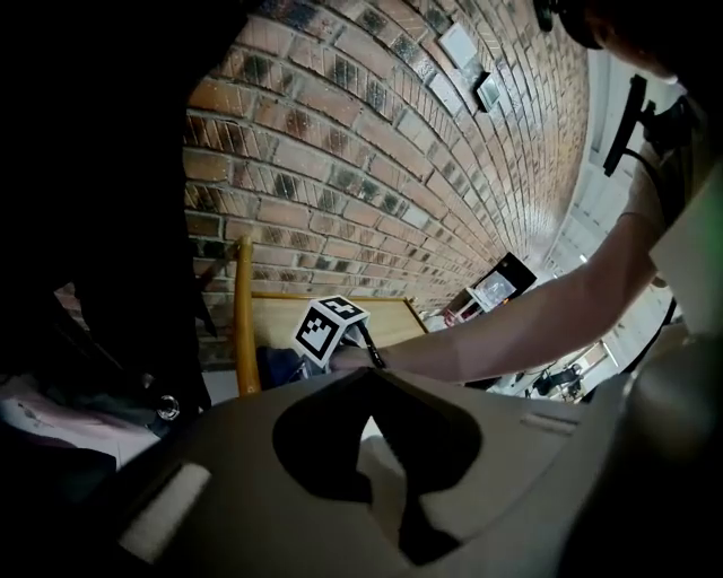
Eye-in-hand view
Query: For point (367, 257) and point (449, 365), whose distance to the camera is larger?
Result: point (367, 257)
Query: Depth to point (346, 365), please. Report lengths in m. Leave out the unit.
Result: 0.211
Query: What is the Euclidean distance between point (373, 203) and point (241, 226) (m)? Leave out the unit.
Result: 0.320
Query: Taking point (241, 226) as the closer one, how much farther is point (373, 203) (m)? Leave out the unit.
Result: 0.105
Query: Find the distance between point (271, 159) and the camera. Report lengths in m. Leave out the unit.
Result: 0.247
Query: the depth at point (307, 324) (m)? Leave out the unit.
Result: 0.218
